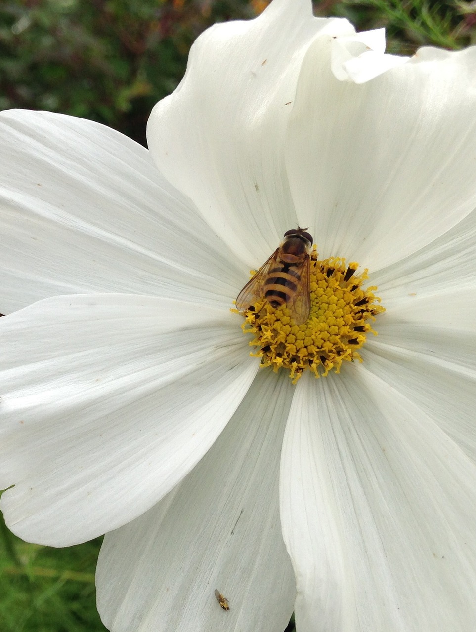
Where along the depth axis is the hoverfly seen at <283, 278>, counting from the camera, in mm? 104 millimeters.
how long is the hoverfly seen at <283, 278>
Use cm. 1.2 centimeters.
